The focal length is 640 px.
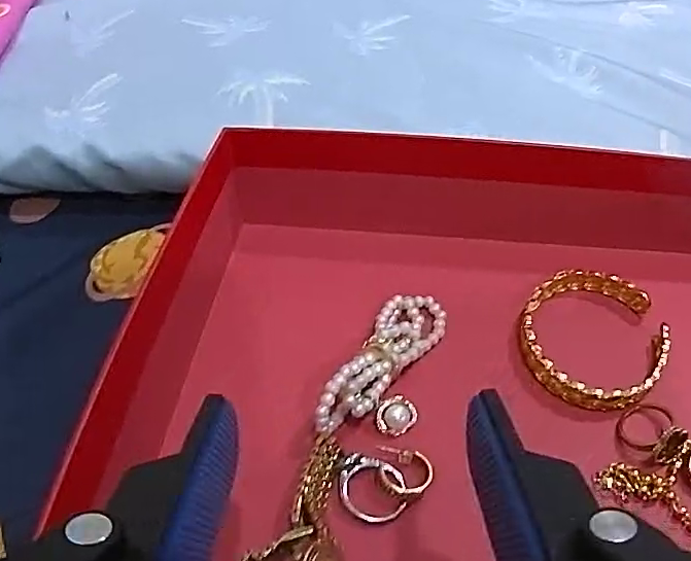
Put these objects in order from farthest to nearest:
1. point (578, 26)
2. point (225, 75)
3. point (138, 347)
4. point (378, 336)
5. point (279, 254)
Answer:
1. point (578, 26)
2. point (225, 75)
3. point (279, 254)
4. point (378, 336)
5. point (138, 347)

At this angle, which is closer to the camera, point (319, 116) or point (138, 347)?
point (138, 347)

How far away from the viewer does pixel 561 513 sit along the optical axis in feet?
0.27

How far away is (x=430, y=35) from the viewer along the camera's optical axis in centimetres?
31.1

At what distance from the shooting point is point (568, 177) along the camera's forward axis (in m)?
0.23

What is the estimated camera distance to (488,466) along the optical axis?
102mm

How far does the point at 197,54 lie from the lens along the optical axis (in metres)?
0.30

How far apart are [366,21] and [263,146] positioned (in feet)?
0.42

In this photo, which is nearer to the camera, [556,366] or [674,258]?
[556,366]

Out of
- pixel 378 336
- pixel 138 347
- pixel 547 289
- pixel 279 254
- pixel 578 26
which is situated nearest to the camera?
pixel 138 347

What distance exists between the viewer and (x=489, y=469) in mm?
102

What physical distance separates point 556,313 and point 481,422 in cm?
12.9

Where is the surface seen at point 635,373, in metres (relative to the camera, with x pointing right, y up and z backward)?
(0.103, -0.034, -0.207)

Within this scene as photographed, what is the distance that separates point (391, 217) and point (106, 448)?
142mm

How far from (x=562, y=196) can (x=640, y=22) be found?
0.18 metres

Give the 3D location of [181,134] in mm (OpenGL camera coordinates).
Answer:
(-69, 61, -257)

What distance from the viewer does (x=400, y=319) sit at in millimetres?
228

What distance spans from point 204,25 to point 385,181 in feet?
0.52

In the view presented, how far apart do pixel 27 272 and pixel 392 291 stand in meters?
0.16

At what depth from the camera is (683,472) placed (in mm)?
179

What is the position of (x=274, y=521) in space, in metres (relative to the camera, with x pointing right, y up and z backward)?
(-0.021, -0.072, -0.179)

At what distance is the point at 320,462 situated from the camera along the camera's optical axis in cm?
18.2
